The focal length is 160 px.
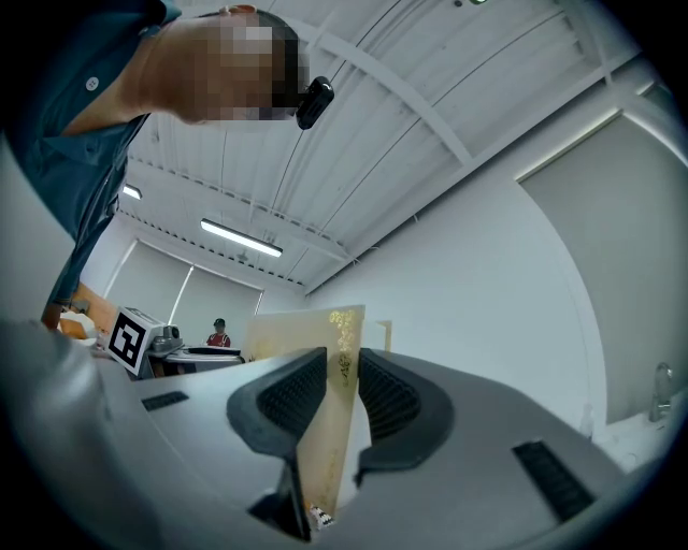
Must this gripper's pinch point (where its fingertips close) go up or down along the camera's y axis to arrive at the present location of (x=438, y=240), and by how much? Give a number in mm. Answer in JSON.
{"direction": "up", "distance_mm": 351}

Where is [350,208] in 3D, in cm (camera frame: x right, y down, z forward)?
(5.1, -75.6, 183.5)

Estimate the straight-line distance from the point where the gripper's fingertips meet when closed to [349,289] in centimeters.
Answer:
230.1

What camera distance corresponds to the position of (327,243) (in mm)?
2304

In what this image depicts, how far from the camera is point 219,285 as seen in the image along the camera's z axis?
3.048m

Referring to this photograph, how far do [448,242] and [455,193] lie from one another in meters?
0.521

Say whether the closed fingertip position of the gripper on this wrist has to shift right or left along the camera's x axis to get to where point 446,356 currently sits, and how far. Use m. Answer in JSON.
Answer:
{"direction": "right", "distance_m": 0.696}

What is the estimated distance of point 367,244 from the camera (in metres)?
2.063

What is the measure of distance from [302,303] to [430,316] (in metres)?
3.221

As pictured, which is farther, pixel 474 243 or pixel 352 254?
pixel 352 254

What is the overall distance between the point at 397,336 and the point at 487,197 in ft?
4.669

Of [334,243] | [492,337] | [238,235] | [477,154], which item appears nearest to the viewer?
[492,337]

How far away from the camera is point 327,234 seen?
89.07 inches

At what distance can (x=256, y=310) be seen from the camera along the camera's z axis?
10.804 feet

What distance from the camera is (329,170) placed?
4.699 ft

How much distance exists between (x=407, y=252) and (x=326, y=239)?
1.200m

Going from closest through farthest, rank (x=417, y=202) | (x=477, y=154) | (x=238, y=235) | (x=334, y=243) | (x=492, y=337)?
(x=492, y=337), (x=477, y=154), (x=417, y=202), (x=238, y=235), (x=334, y=243)

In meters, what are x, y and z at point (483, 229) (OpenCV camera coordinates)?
(1.022, -0.329, 0.986)

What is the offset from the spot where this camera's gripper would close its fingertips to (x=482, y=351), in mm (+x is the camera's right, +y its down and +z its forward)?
(828, 425, 653)

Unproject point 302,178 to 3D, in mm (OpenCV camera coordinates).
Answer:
(-459, -985, 1527)

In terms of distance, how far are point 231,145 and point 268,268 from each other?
252.3cm

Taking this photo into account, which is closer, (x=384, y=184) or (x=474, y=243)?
(x=474, y=243)

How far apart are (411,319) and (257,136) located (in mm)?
2167

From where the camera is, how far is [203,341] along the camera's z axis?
250.8cm

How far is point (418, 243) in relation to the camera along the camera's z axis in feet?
5.025

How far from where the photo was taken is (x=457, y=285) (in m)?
1.063

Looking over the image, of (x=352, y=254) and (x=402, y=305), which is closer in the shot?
(x=402, y=305)
